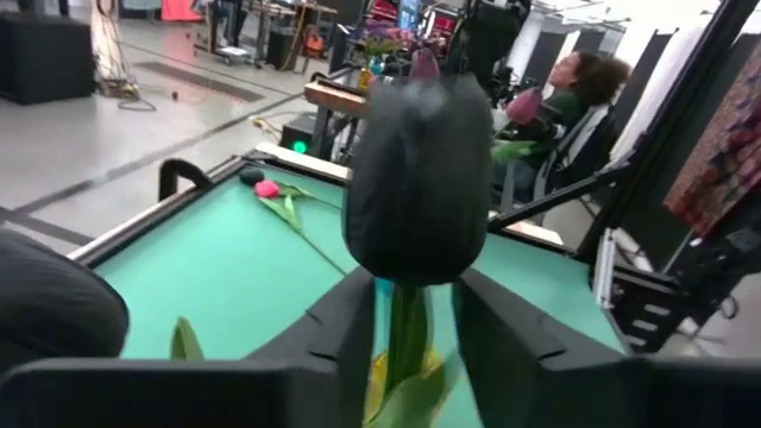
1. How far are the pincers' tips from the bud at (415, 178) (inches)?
1.4 in
